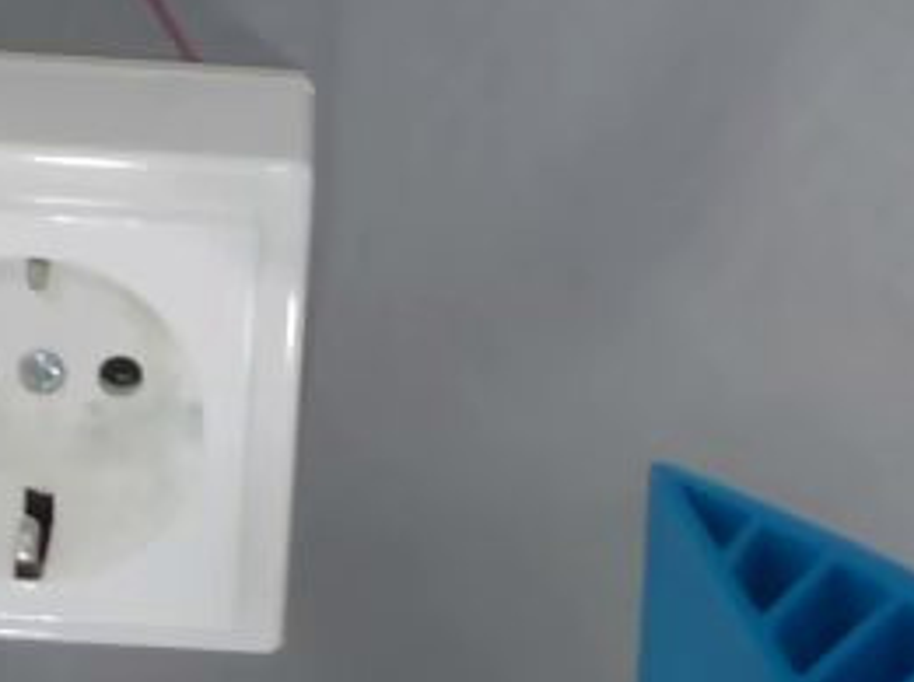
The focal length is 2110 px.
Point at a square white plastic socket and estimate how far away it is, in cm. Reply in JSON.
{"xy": [36, 257], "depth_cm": 23.6}
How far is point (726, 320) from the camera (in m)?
0.288
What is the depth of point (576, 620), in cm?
30.7
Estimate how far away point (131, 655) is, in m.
0.310
